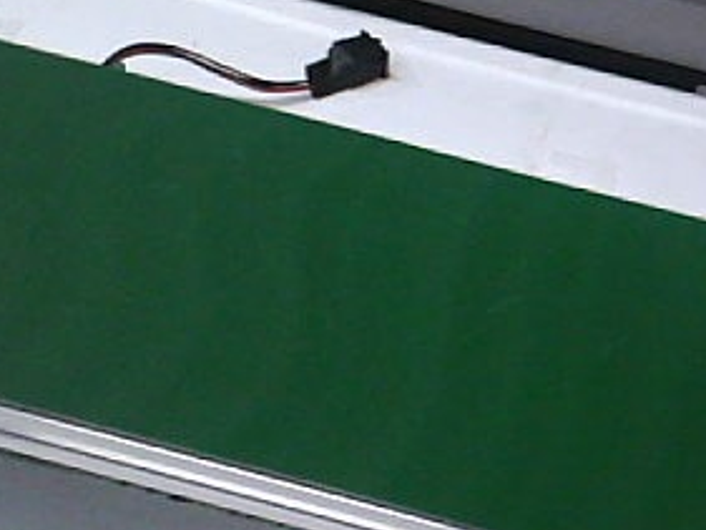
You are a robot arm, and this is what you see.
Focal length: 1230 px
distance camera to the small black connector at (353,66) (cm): 57
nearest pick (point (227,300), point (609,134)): point (227,300)
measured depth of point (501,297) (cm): 39
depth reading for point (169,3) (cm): 61
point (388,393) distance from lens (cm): 36
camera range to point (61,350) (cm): 37
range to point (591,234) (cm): 41
